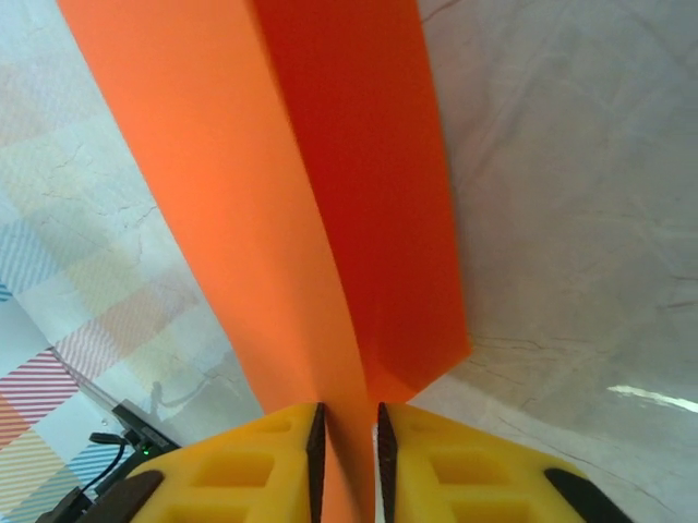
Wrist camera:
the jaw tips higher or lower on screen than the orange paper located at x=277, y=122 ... lower
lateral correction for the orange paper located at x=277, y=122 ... left: 1 cm
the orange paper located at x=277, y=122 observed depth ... 6 cm
